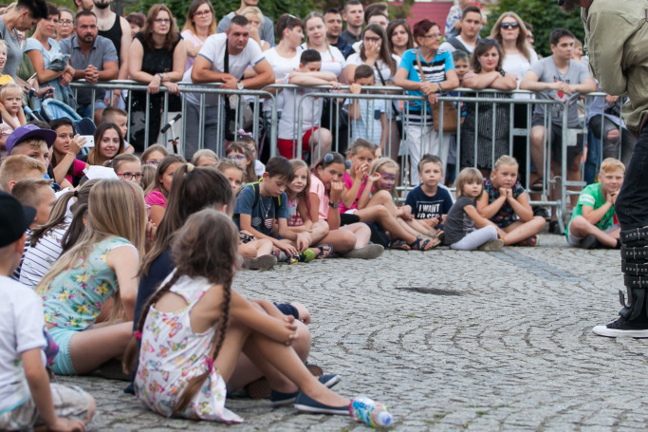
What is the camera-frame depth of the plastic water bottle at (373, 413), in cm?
453.9
